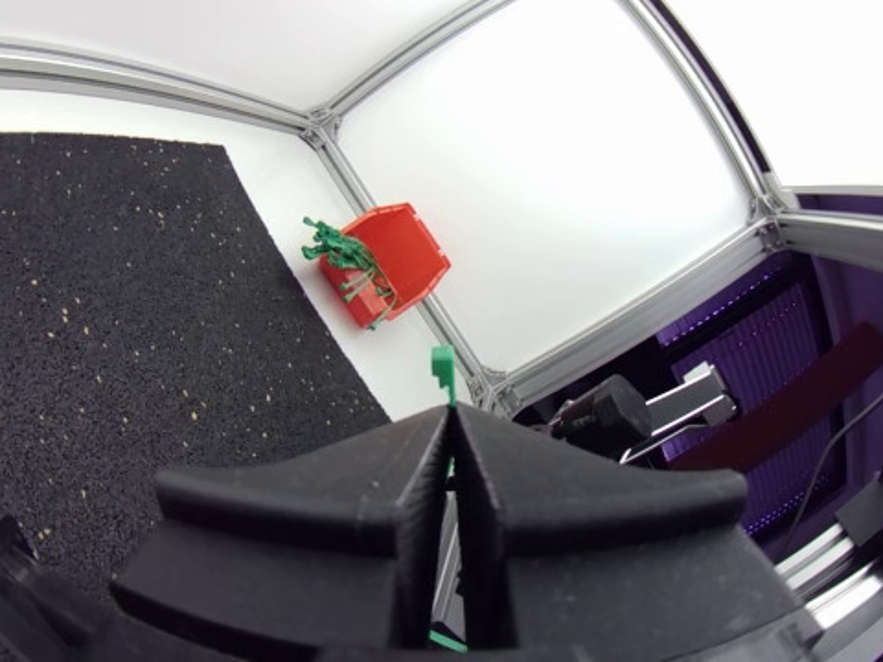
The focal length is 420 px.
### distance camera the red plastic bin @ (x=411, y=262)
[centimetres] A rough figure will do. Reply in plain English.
Its depth is about 76 cm.

